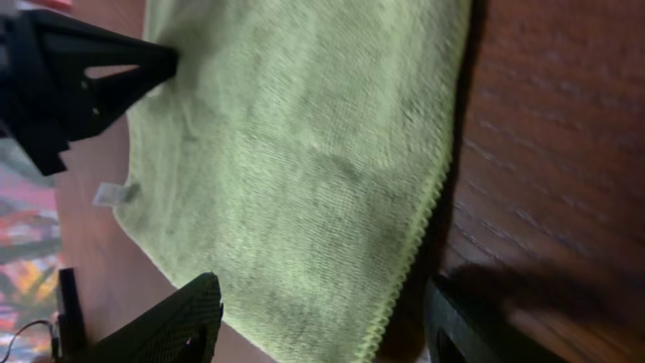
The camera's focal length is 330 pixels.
If we cropped this photo down to only its left half, would the small white tag located at [111, 197] still be in it?
=> yes
If the robot's leftward approach in the camera view was meant to end in line with the small white tag located at [111, 197], which error did it make, stopped short or overshot?
=> stopped short
